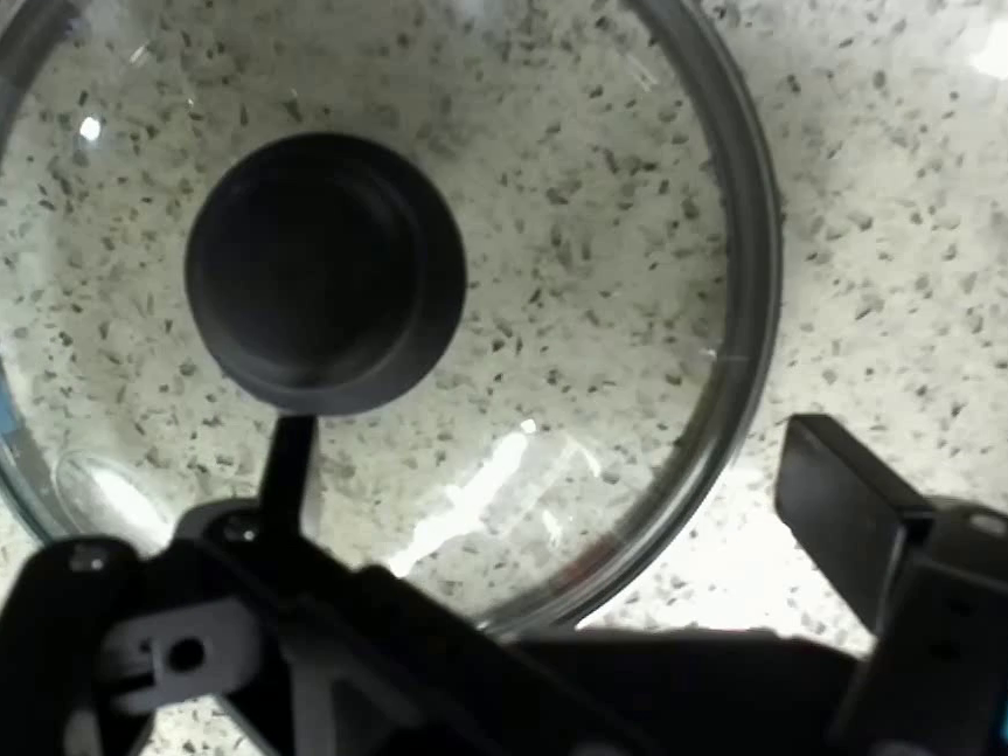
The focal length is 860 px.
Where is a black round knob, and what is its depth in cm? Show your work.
Pixel: (325, 272)
Edges: (185, 274), (465, 274)
Size in the image = 465 - 185 = 280 px
Actual size ≈ 5.2 cm
Distance = focal length · actual size / size in the image = 860 · 5.2 / 280 = 16.0 cm
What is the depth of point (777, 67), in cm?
19.3
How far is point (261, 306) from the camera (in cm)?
15.3
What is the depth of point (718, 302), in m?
0.198
